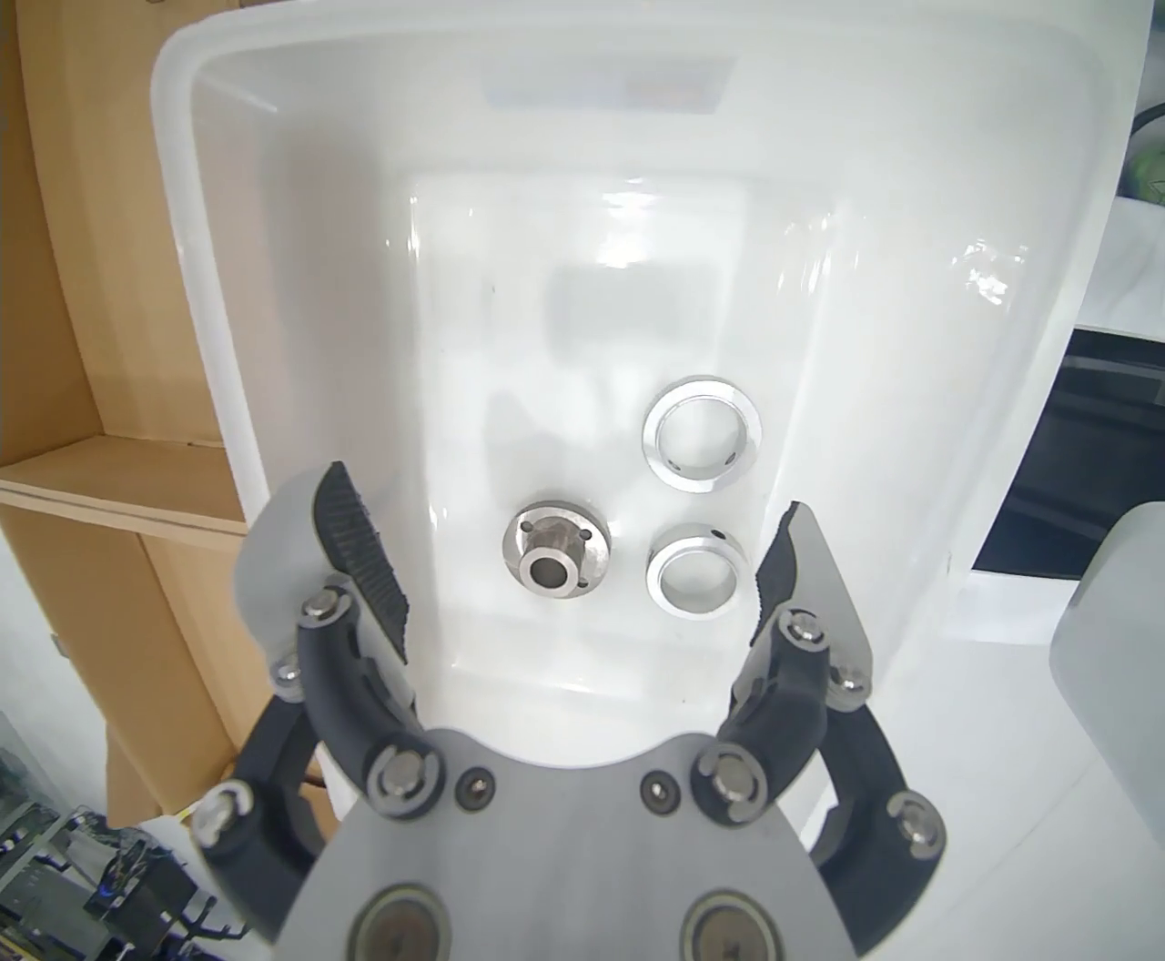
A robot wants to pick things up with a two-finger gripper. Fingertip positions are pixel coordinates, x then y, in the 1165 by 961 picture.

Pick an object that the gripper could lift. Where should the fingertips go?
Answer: [[544, 612], [585, 478]]

